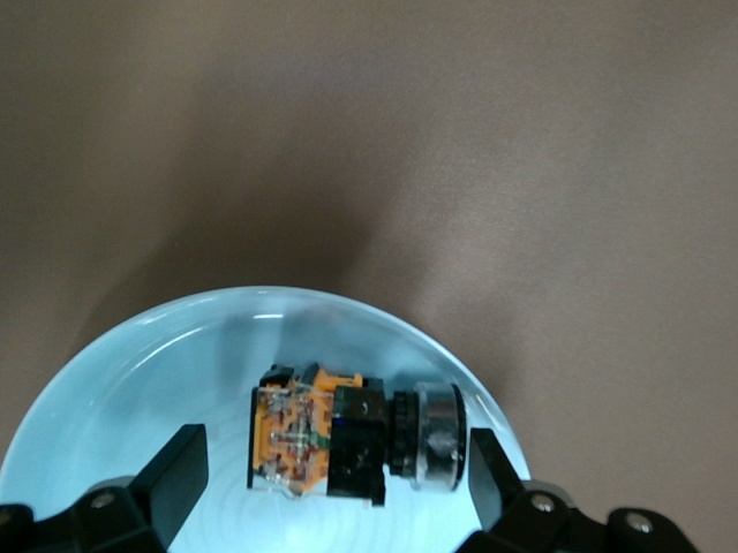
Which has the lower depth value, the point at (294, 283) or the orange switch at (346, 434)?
the orange switch at (346, 434)
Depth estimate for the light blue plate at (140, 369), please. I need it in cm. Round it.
16 centimetres
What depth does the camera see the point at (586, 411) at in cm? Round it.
17 centimetres
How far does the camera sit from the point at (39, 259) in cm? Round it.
16 centimetres
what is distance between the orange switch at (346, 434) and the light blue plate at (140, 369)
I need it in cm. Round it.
8 centimetres
